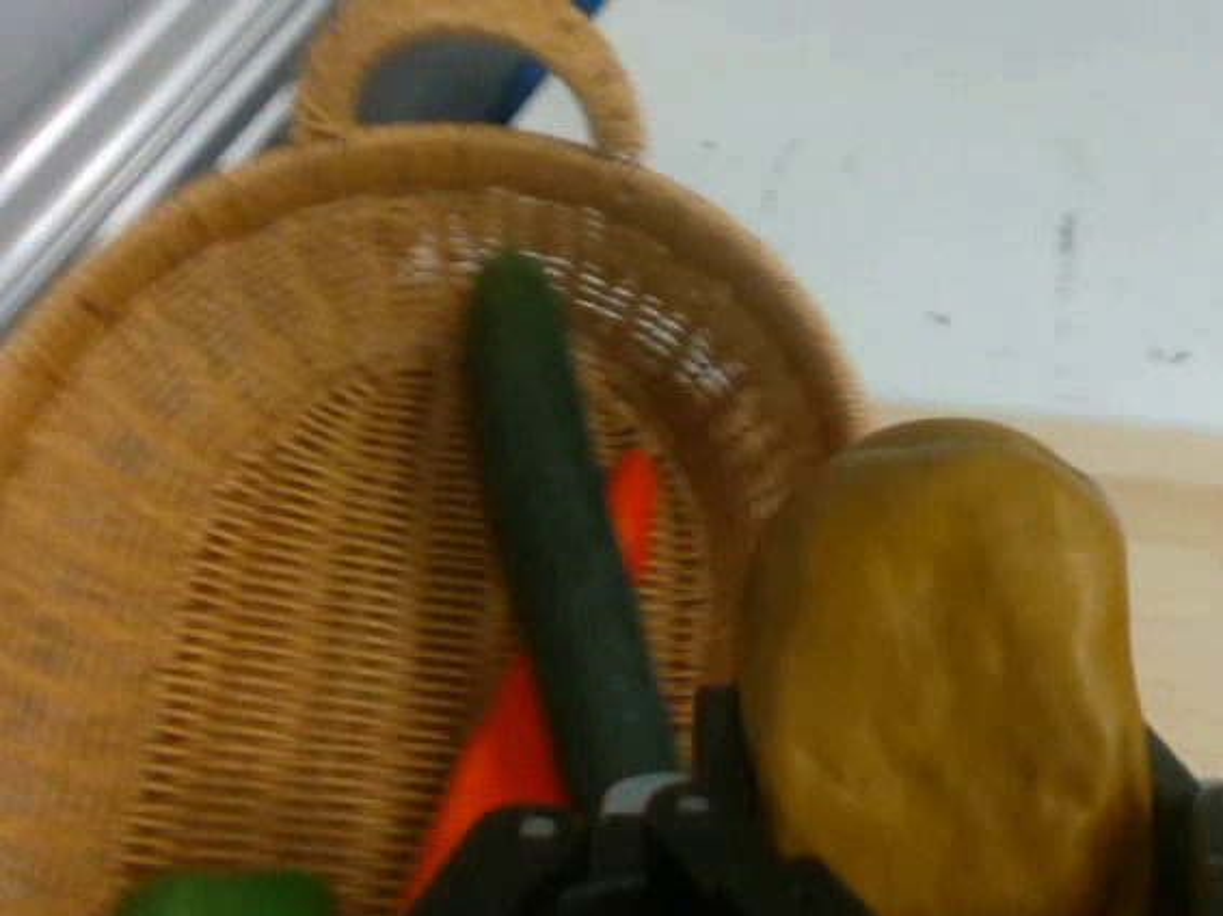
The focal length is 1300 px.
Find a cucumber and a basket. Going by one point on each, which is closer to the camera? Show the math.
Cucumber: pixel (573, 599), depth ~ 37.4 cm
Basket: pixel (256, 636), depth ~ 41.7 cm
Depths: 37.4 < 41.7
Closer to the camera: cucumber
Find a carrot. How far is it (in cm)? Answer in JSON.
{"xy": [506, 765], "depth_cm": 37.9}
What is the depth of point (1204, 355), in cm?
48.8
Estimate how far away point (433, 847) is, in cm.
36.6
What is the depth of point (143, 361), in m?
0.409
